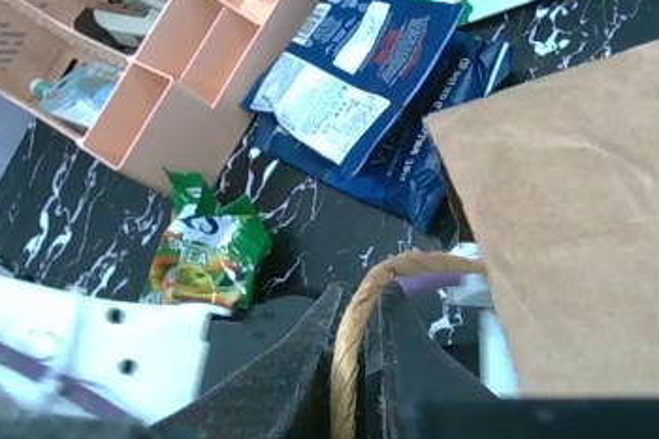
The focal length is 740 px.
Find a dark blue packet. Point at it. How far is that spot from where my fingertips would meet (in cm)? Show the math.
Where the fingertips would meet: pixel (358, 294), depth ≈ 14.9 cm
Dark blue packet: pixel (366, 53), depth ≈ 55.9 cm
Ahead = object depth - fingertip depth = 55.9 - 14.9 = 41.0 cm
Right of the fingertips ≈ -1.6 cm
Down from the fingertips ≈ -13.5 cm
Straight-line distance = sqrt(ahead^2 + right^2 + down^2) = sqrt(41.0^2 + (-1.6)^2 + (-13.5)^2) = 43.2 cm
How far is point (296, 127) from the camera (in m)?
0.568
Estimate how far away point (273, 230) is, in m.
0.584
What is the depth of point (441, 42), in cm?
48.6
